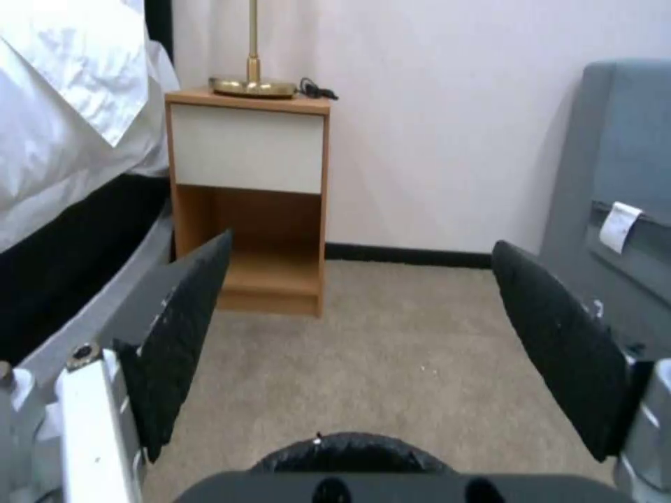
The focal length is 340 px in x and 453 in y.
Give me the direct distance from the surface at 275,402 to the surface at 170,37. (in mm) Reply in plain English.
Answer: Looks like 906 mm.
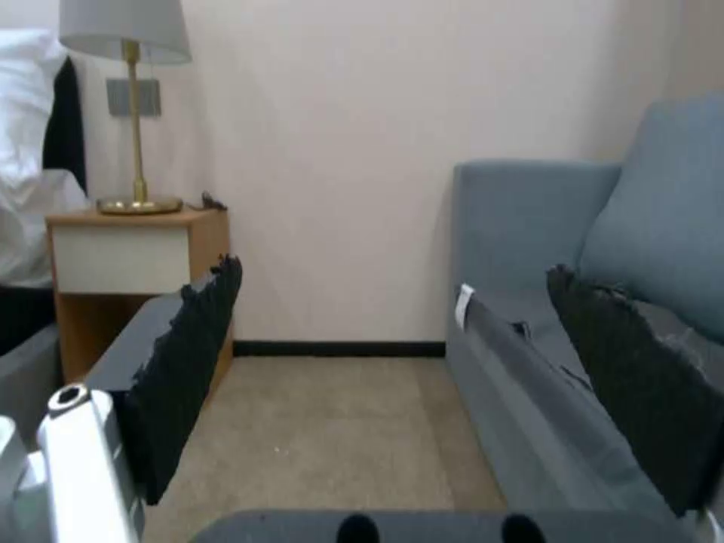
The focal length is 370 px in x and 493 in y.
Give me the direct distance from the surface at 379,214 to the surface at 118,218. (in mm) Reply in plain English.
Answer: Looks like 819 mm.
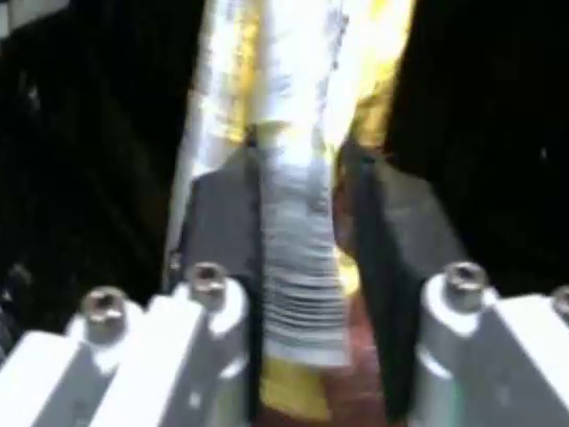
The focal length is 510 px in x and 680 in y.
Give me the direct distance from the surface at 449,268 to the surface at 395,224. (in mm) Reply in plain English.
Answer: Looks like 14 mm.
